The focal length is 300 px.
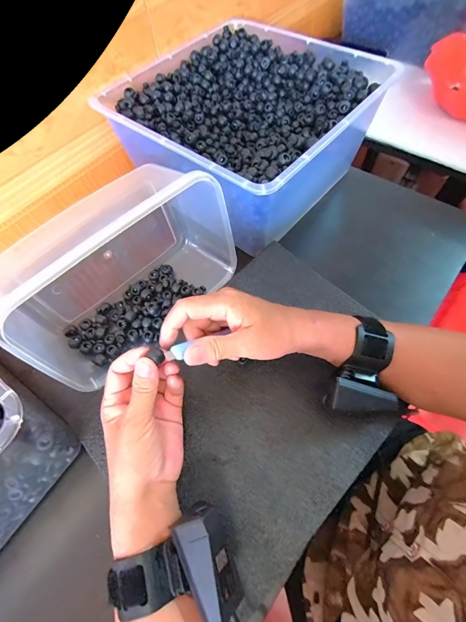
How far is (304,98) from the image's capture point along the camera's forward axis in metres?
0.43

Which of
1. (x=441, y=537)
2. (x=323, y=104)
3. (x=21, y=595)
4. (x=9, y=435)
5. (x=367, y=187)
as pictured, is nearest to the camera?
(x=9, y=435)

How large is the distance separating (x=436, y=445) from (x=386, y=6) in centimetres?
79.9

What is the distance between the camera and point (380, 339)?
0.28 metres

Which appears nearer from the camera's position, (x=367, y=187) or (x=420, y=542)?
(x=420, y=542)

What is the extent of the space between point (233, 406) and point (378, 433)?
0.494ft

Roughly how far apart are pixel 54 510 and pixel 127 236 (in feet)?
1.02

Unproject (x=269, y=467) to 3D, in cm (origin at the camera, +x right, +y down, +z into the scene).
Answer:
(3.6, 15.4, 29.3)

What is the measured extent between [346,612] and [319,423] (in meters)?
0.16

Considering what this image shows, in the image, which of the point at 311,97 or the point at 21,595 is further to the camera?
the point at 311,97

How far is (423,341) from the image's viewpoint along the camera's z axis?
0.28m

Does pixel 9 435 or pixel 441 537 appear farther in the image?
pixel 441 537

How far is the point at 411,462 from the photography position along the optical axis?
385mm

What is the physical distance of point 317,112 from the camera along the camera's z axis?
16.14 inches

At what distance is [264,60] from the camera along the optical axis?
455 mm

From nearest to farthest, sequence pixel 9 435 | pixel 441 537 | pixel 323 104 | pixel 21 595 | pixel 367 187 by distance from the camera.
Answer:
pixel 9 435
pixel 441 537
pixel 21 595
pixel 323 104
pixel 367 187

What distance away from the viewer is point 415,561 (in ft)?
0.83

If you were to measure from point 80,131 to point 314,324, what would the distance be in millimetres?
395

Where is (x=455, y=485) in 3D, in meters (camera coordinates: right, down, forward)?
(0.220, 0.173, 0.295)

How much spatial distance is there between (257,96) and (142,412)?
1.570 ft

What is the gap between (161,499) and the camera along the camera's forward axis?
0.24 meters

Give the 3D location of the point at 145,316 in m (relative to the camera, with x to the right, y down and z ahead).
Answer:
(-0.110, 0.007, 0.373)

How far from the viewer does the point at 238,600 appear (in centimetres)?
21.4
